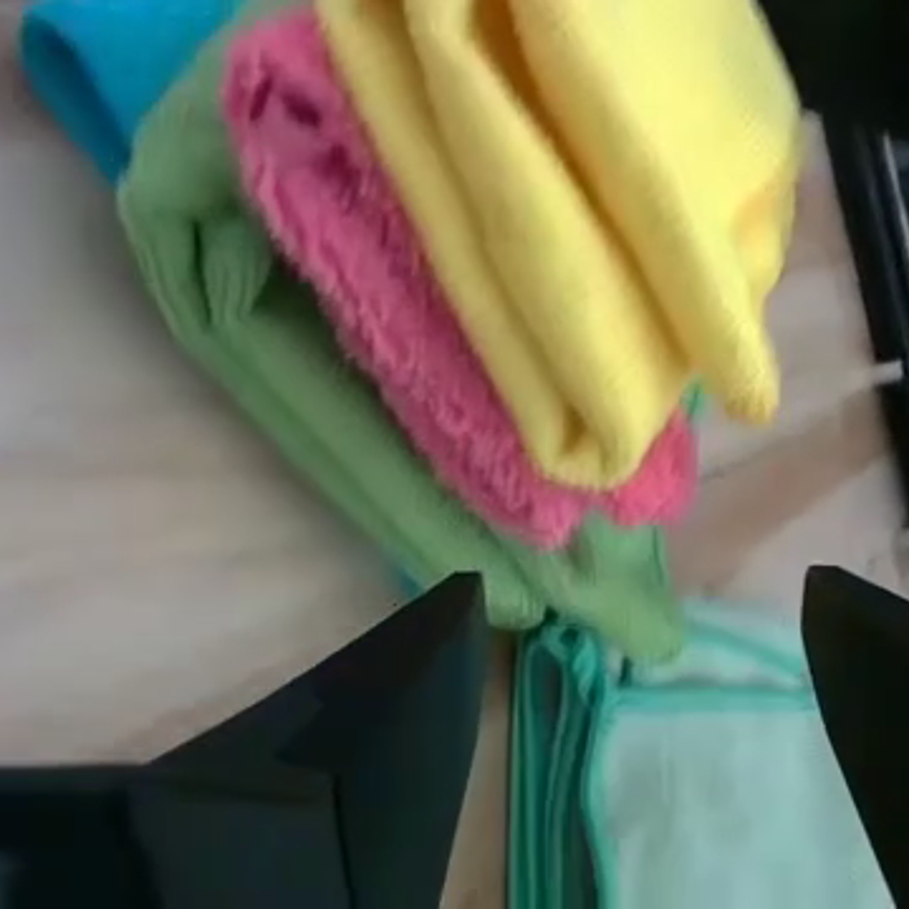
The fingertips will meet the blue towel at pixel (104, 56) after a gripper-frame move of 9 cm left, 7 cm up and 5 cm forward.
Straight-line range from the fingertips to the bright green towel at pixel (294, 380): 8 cm.
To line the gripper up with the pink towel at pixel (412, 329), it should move 3 cm left and 3 cm up.
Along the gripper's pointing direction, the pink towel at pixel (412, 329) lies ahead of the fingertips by 3 cm.
